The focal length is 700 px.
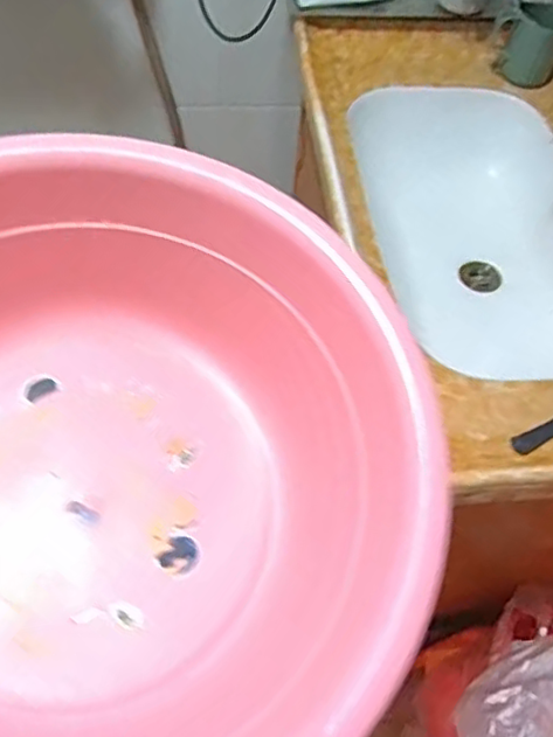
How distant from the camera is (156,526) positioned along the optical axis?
602 millimetres

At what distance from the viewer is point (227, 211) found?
1.837 feet

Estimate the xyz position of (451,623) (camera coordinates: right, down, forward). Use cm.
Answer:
(28.8, 41.6, 115.8)

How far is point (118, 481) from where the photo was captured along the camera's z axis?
2.041 ft

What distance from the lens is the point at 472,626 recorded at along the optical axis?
1154 millimetres

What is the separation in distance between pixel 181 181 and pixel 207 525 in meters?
0.284

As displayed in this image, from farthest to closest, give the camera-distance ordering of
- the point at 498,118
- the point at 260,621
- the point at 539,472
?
the point at 498,118, the point at 539,472, the point at 260,621

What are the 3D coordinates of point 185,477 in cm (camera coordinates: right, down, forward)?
(-8.0, 9.5, 62.3)

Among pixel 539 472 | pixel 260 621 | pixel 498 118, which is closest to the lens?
pixel 260 621

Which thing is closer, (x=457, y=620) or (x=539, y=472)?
(x=539, y=472)

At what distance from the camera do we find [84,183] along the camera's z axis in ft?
1.789

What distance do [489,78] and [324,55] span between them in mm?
274

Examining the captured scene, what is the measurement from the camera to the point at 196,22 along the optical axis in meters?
1.180

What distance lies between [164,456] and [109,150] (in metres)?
0.268

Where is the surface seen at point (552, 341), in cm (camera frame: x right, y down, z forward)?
(40.9, -4.0, 101.8)

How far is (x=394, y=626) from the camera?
42.1 centimetres

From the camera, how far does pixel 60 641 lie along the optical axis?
0.550m

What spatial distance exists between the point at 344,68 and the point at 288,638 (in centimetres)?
91.2

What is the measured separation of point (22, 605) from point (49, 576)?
2.8 cm

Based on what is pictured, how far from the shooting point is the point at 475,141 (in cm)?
109.5

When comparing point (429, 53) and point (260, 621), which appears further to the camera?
point (429, 53)

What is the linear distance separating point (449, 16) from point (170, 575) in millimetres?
1012

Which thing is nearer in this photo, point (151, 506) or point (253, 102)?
point (151, 506)
